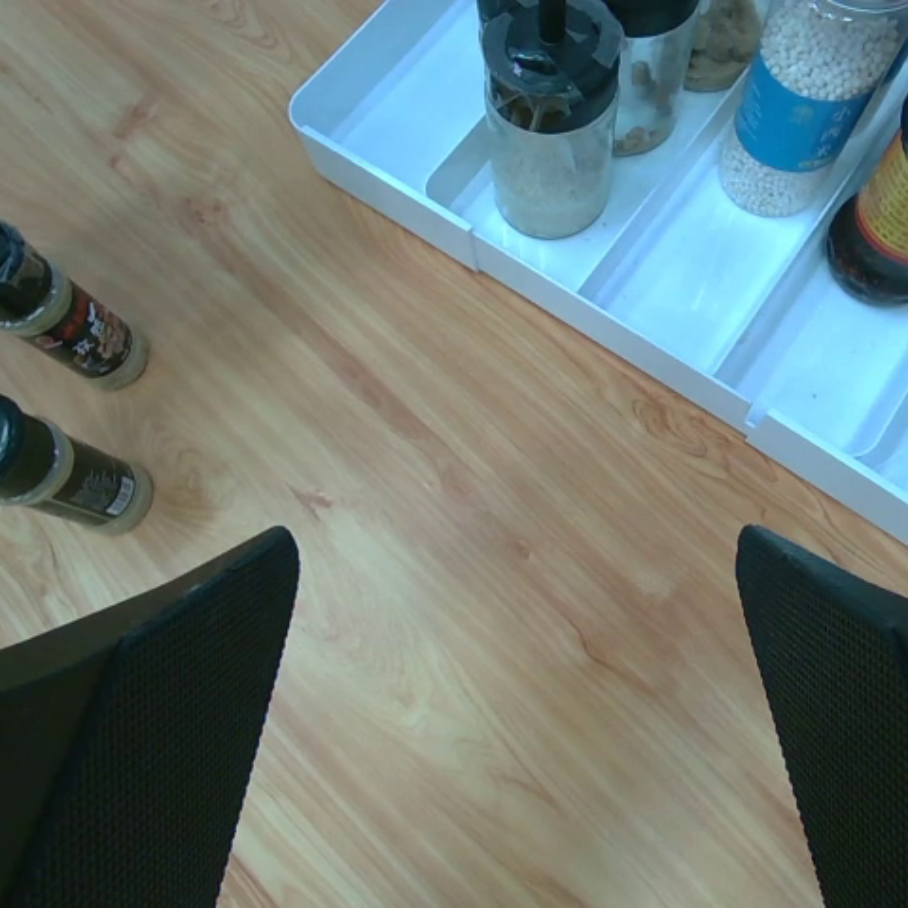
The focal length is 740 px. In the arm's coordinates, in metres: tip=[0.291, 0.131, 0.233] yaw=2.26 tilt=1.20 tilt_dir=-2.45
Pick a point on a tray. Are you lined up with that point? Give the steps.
Tray: at (381, 180)
Where the gripper would land if lowered vertically: (531, 640)
Gap right in the picture: about -0.077 m
Gap up in the picture: about 0.232 m
Picture right, in the arm's axes = (cos(yaw), sin(yaw)) = (cos(2.26), sin(2.26)) = (-0.636, 0.772)
Picture up, in the arm's axes = (-sin(yaw), cos(yaw)) = (-0.772, -0.636)
Move = gap right * picture right + gap up * picture up = -0.077 * (-0.636, 0.772) + 0.232 * (-0.772, -0.636) = (-0.130, -0.207) m
Target = tip + move = (0.291, 0.131) + (-0.130, -0.207) = (0.161, -0.076) m
Distance to move = sqrt((-0.130)^2 + (-0.207)^2) = 0.244 m
Lined up (within 0.02 m)? 0.244 >= 0.02, so no
